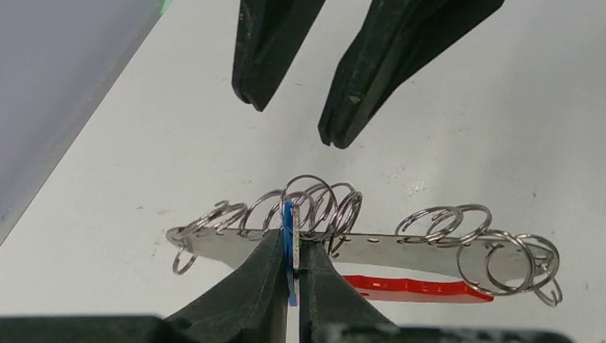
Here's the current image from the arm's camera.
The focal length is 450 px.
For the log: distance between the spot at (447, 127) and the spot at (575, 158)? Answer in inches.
Estimated: 5.4 in.
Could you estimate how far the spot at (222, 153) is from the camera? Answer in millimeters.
It's roughly 568 mm from the lens.
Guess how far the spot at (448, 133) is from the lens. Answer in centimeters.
51.9 cm.
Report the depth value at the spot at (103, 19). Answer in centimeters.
The camera is 67.5 cm from the spot at (103, 19).
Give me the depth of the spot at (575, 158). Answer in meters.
It's roughly 0.474 m from the lens.
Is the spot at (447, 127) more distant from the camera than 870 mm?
no
